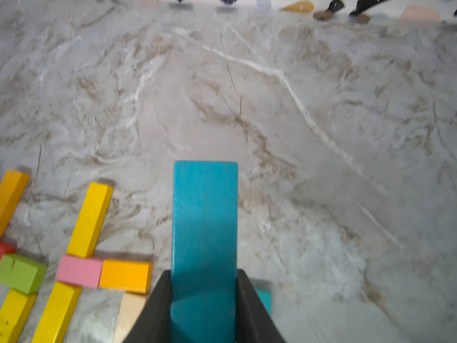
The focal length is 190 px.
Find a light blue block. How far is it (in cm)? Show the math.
Pixel: (203, 309)
Edges: (172, 251), (236, 252)
Span in pixels = sqrt((236 - 172)**2 + (252 - 251)**2) = 64 px
True span ~ 2.6 cm
Depth = focal length * true span / span in pixels = 190 * 2.6 / 64 = 7.7 cm
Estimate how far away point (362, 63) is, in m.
0.295
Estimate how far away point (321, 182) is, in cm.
25.2
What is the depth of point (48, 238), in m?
0.274
